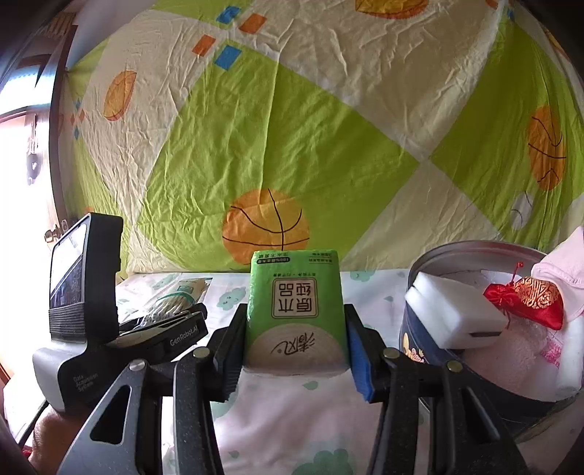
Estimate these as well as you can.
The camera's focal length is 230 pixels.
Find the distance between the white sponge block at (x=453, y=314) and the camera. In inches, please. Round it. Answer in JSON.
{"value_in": 4}
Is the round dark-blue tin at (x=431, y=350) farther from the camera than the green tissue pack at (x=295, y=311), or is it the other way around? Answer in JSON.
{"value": "round dark-blue tin"}
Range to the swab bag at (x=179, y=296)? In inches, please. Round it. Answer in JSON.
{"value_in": 8}
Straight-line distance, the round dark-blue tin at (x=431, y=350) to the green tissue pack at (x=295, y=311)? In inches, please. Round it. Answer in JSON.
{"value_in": 4}
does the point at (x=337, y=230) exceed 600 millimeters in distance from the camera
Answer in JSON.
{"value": false}
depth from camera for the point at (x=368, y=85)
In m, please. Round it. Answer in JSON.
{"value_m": 0.22}
